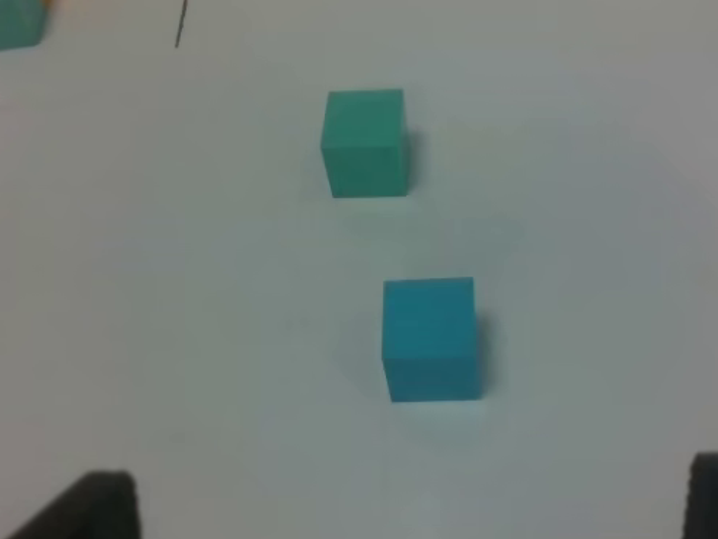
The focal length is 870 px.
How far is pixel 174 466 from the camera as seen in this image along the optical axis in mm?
365

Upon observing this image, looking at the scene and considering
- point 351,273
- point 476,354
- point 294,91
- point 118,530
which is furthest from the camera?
point 294,91

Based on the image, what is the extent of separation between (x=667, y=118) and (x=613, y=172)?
0.168 ft

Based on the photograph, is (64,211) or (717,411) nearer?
(717,411)

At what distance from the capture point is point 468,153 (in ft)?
1.54

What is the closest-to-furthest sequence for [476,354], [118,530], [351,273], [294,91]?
[118,530]
[476,354]
[351,273]
[294,91]

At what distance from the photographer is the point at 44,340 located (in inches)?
16.29

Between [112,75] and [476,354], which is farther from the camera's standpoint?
[112,75]

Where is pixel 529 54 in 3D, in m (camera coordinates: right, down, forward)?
(0.100, -0.126, 0.519)

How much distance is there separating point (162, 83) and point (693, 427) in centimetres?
35.3

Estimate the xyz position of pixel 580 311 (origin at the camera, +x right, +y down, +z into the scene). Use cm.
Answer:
(10.1, 1.9, 39.9)

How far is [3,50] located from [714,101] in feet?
1.39

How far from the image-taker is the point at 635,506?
33.9cm

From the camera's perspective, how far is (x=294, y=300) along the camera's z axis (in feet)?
1.37

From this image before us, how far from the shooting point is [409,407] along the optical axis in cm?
37.5

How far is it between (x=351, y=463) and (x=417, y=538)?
4.2cm

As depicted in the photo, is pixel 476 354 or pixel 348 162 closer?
pixel 476 354

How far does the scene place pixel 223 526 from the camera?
347 millimetres

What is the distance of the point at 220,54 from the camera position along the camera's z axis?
1.779 ft

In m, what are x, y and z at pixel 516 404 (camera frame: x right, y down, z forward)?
(0.067, 0.057, 0.372)

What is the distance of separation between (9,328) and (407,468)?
0.665 feet

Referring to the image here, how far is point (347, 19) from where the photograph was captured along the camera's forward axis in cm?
55.5

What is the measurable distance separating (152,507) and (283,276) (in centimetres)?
12.7
